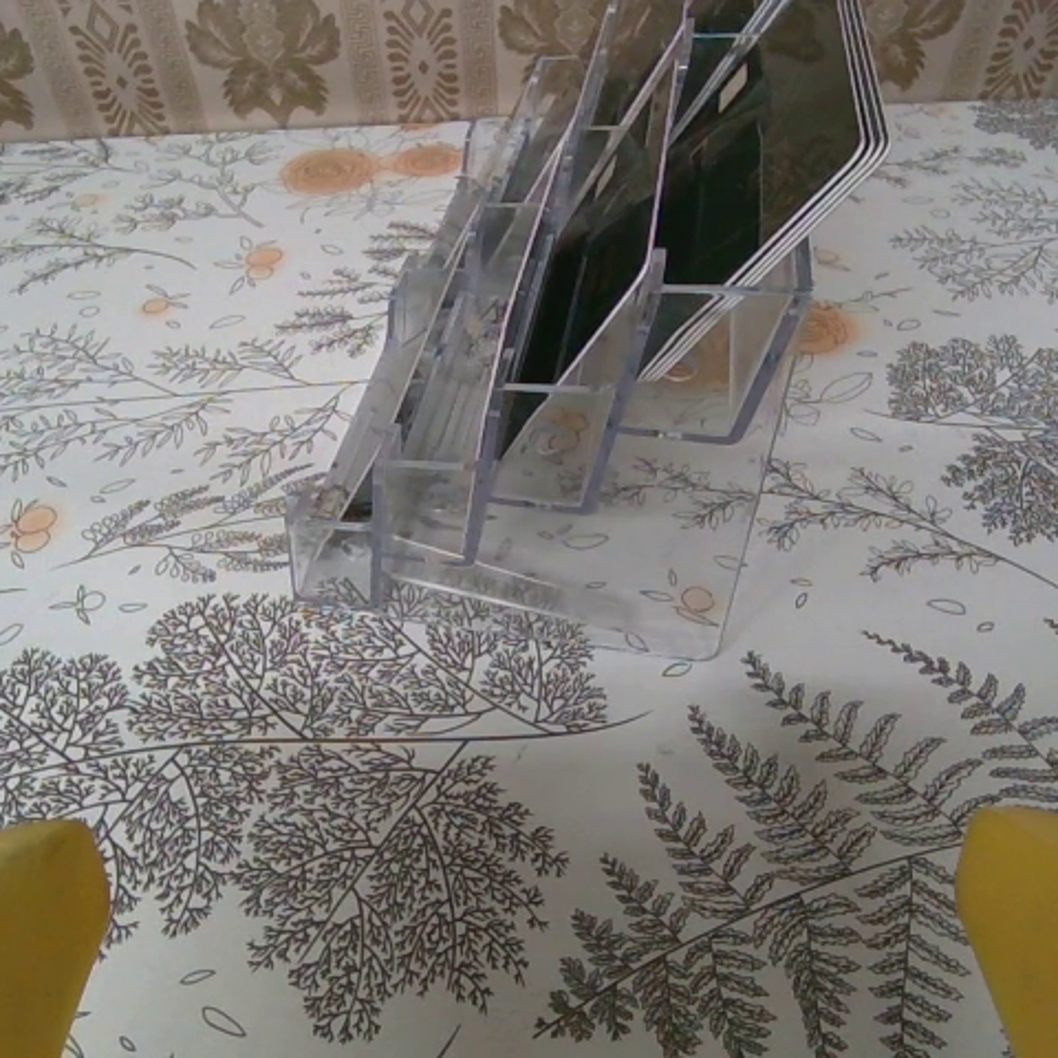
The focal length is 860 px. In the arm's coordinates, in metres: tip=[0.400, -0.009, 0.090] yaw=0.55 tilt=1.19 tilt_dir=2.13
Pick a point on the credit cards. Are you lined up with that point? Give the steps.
Credit cards: pixel (774, 133)
Going straight down, the gripper lands at: (545, 1028)
Offset right in the image ~ 0.046 m
Offset up in the image ~ 0.117 m
Image right, in the arm's axes = (cos(yaw), sin(yaw)) = (cos(0.55), sin(0.55)) = (0.853, 0.523)
Image up, in the arm's axes = (-sin(yaw), cos(yaw)) = (-0.523, 0.853)
Move = offset right * image right + offset up * image up = 0.046 * (0.853, 0.523) + 0.117 * (-0.523, 0.853) = (-0.022, 0.124) m
Target = tip + move = (0.400, -0.009) + (-0.022, 0.124) = (0.378, 0.115) m
Length of the move = sqrt((-0.022)**2 + 0.124**2) = 0.126 m
Lined up (within 0.02 m)? 0.126 >= 0.02, so no
